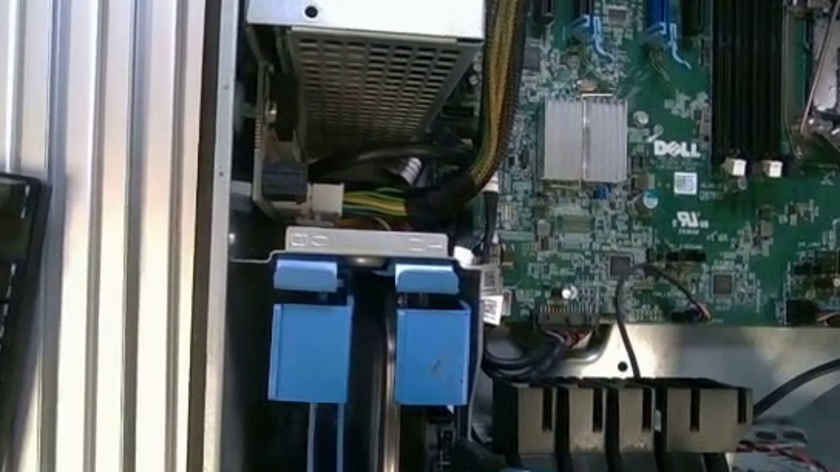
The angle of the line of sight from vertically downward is 8°.
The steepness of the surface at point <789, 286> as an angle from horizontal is 2°.
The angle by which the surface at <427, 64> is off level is 90°.
